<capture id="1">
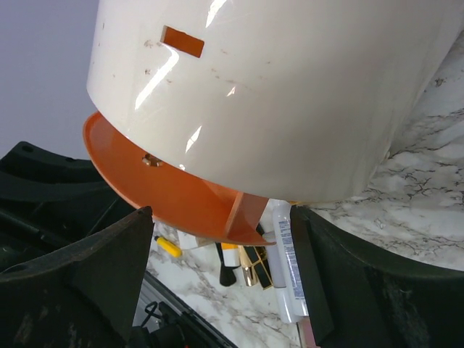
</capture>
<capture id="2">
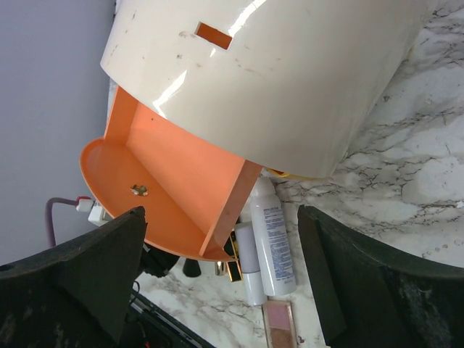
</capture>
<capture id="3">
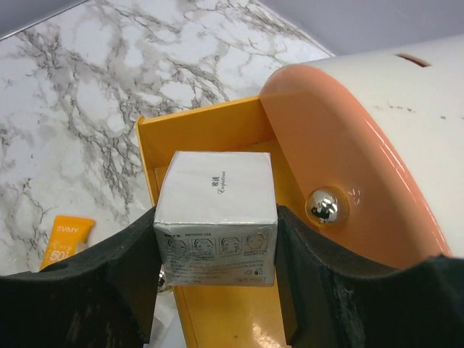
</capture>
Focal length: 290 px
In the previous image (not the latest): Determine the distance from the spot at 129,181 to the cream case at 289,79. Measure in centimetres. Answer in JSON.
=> {"answer_cm": 18.6}
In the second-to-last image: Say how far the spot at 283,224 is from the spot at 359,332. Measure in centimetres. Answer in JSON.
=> {"answer_cm": 30.1}
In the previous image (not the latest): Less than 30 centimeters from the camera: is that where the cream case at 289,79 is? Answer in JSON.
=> {"answer": true}
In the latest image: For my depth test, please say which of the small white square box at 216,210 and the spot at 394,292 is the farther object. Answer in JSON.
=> {"answer": "small white square box at 216,210"}
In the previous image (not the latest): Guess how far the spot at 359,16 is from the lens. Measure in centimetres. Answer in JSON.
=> {"answer_cm": 16.1}
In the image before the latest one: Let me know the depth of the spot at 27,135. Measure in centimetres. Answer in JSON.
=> {"answer_cm": 64.8}
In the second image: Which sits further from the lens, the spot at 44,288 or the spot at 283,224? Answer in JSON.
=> {"answer": "spot at 283,224"}
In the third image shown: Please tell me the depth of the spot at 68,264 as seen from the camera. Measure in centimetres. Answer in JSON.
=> {"answer_cm": 7.8}
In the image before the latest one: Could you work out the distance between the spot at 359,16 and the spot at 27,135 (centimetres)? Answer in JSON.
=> {"answer_cm": 73.4}
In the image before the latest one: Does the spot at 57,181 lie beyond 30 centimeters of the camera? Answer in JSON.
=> {"answer": true}
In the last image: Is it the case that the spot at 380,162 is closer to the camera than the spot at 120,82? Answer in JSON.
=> {"answer": true}
